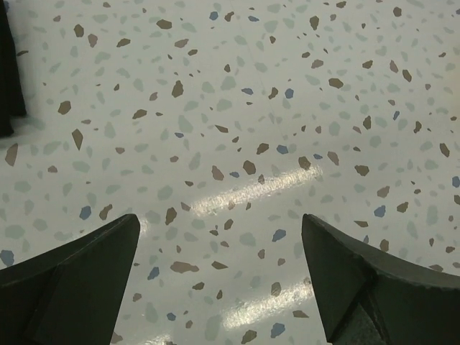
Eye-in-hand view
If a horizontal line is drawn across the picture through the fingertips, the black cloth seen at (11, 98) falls above it.
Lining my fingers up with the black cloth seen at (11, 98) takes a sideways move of 255 millimeters left.
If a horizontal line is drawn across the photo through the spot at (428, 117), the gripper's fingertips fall below it.
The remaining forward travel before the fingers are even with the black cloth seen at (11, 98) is 208 millimeters.
